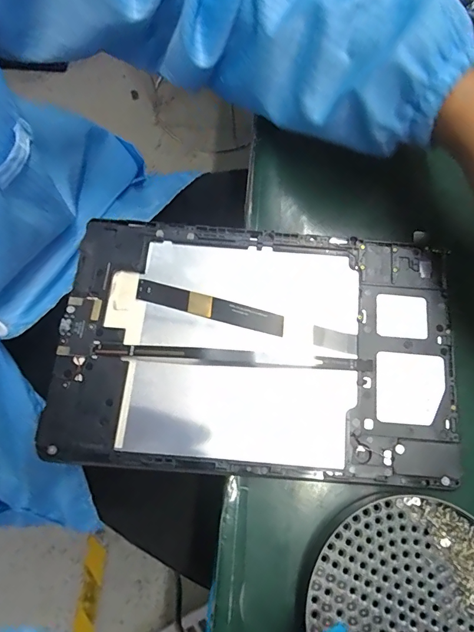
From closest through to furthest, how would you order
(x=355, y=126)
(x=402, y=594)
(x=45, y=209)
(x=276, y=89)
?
1. (x=402, y=594)
2. (x=355, y=126)
3. (x=276, y=89)
4. (x=45, y=209)

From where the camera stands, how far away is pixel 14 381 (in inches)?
13.46

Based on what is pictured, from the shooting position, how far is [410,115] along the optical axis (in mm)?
224

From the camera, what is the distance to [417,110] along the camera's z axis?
0.219 metres

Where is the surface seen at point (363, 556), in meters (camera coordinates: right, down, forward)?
(0.070, 0.132, 0.222)

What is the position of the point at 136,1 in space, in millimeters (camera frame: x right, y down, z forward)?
(-59, -189, 252)

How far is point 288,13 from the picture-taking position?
0.816ft

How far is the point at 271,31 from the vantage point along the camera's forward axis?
0.830 feet

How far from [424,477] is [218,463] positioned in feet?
0.385

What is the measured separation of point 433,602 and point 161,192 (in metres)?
0.456

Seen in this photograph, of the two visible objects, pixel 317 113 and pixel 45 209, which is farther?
pixel 45 209

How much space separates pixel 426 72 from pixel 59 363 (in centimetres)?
26.2

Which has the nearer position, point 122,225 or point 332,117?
point 332,117

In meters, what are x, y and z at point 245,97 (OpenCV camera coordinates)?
(0.007, -0.158, 0.296)

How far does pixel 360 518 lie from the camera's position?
227mm

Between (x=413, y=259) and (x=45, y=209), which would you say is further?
(x=45, y=209)

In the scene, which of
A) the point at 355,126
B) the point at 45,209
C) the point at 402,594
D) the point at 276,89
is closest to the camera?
the point at 402,594

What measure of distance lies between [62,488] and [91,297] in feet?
0.827

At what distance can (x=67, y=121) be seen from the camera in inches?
16.41

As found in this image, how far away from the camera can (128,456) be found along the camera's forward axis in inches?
9.41

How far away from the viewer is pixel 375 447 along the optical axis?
23.1 centimetres

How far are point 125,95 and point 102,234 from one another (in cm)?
132.0

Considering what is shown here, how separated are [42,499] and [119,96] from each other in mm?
1330
